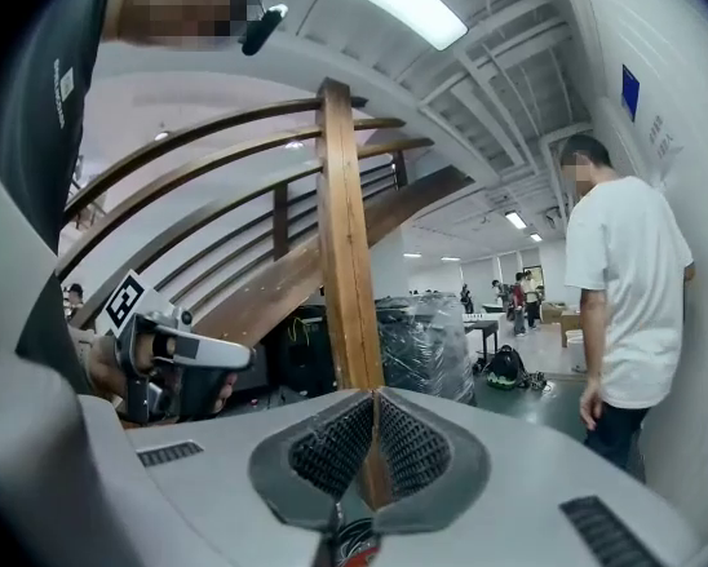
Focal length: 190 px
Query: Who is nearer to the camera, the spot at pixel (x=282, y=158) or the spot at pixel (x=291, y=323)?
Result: the spot at pixel (x=291, y=323)
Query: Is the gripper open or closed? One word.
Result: Closed
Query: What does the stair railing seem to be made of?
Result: Brown wood
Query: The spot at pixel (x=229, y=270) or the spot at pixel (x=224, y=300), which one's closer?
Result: the spot at pixel (x=224, y=300)
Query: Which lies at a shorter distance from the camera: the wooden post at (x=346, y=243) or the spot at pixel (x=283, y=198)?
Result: the wooden post at (x=346, y=243)
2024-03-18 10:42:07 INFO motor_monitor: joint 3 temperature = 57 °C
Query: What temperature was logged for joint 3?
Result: 57 °C
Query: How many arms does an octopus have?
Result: Eight arms
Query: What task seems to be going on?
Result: Someone seems to be moving or testing hand-held grippers beside a staircase.
